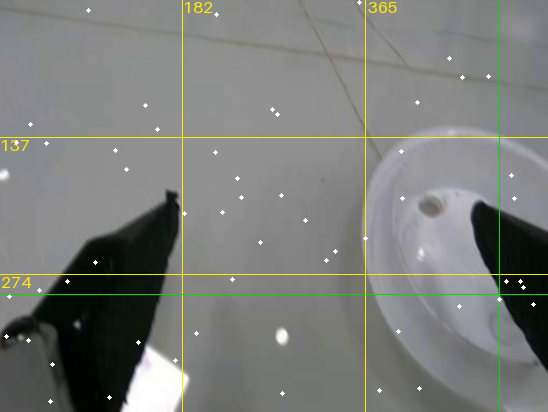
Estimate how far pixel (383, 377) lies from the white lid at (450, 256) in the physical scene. 50 mm
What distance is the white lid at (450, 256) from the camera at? 140 mm
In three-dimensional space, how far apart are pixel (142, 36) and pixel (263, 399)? 196 mm
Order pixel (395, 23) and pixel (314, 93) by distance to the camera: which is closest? pixel (314, 93)
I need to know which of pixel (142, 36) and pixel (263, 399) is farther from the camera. pixel (142, 36)
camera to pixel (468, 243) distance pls 142 mm
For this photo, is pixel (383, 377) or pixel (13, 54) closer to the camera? pixel (383, 377)
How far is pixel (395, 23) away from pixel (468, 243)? 133 mm
